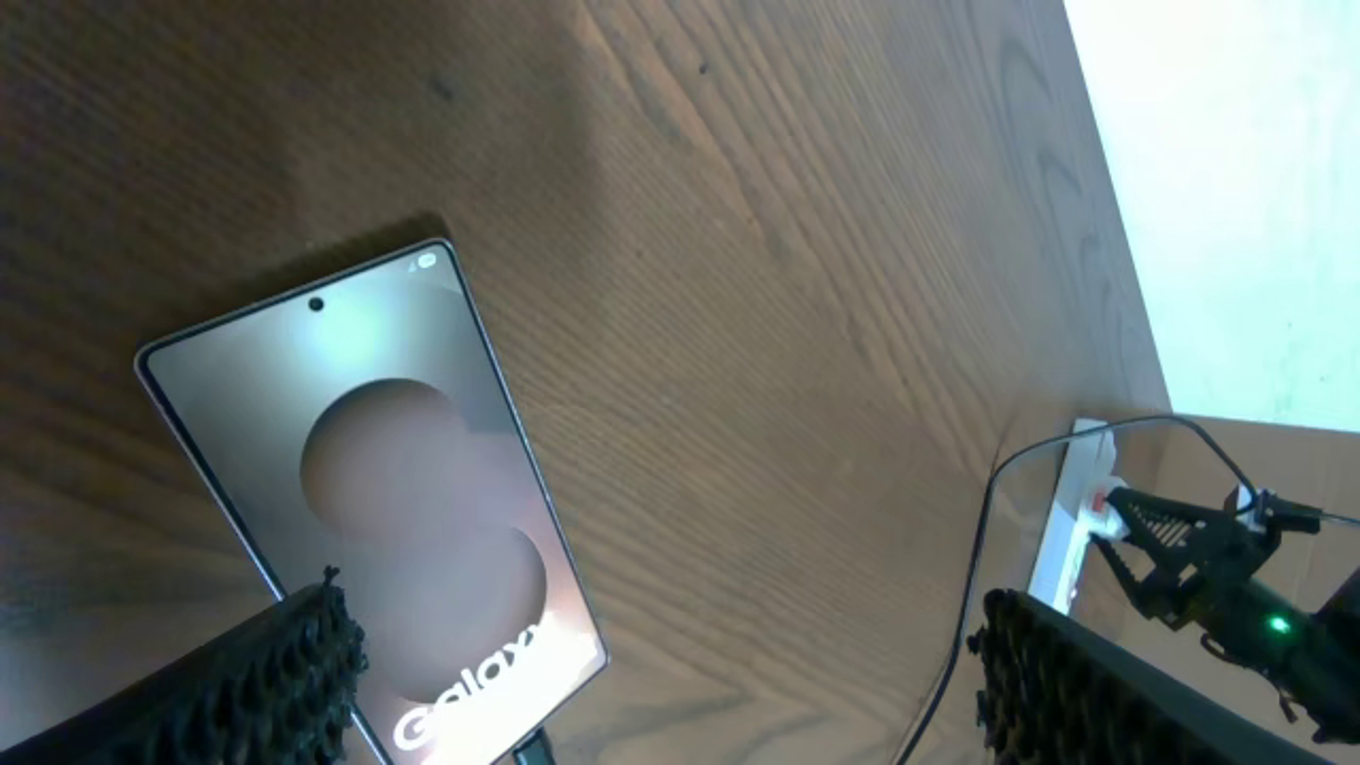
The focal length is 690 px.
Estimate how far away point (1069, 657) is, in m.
0.07
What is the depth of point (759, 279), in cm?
30.1
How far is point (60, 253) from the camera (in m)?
0.14
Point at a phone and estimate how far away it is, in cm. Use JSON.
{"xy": [332, 396], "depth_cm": 17.2}
